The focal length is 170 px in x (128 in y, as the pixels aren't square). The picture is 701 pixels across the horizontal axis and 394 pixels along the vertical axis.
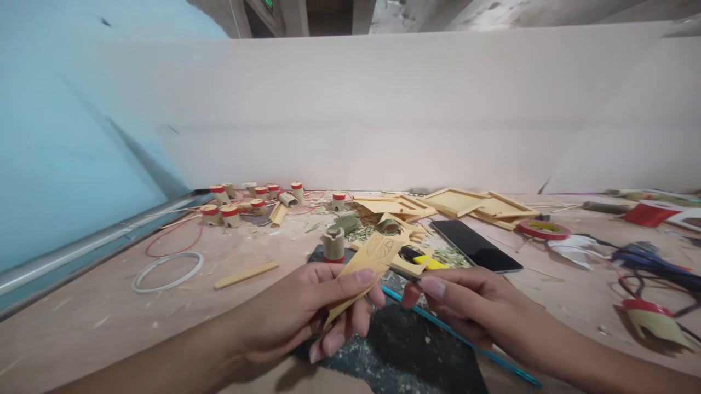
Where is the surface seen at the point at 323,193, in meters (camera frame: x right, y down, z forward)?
(-0.080, -0.015, 0.588)

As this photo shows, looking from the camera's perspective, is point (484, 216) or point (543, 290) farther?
point (484, 216)

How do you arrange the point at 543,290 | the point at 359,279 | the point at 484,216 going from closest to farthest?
the point at 359,279
the point at 543,290
the point at 484,216

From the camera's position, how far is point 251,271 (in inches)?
11.04

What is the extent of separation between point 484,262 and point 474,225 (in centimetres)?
63.6

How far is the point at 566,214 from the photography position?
0.47 metres

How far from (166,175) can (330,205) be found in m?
0.72

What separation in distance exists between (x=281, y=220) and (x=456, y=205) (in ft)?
1.49

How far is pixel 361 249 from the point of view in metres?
0.18

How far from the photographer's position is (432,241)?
35.0cm

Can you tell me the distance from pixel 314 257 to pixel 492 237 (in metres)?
0.38

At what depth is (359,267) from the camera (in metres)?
0.17

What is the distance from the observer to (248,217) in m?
0.44

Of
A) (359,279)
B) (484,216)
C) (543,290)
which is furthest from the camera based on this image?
(484,216)

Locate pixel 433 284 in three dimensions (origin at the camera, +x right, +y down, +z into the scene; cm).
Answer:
(7.1, 9.6, 14.0)

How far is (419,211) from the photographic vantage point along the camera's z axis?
0.39 meters

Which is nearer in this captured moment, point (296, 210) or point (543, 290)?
point (543, 290)

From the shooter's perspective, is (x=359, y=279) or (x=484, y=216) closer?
(x=359, y=279)

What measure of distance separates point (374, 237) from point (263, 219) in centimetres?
35.1

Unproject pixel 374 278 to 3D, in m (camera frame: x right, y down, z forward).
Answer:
(0.025, 0.097, 0.153)

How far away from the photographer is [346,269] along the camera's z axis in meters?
0.17

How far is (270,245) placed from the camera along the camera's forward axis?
0.34 meters

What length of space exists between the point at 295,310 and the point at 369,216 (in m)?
0.33
